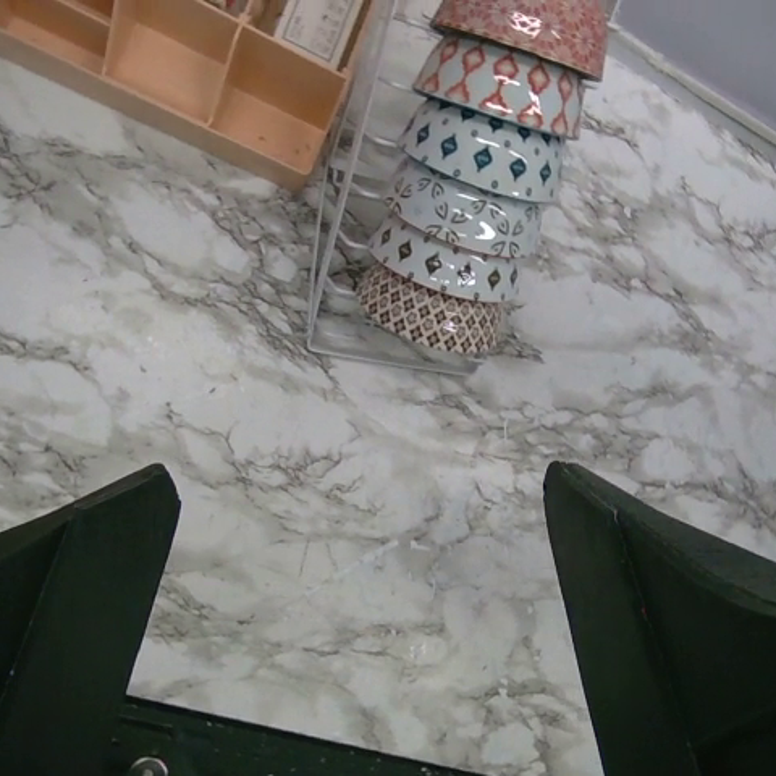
Query: Horizontally speaking, is the reddish-pink bowl near (558, 31) right of the tool tip?
Result: yes
Query: How far to go forward till I'm level with the reddish-pink bowl near (558, 31)?
Result: 11.8 in
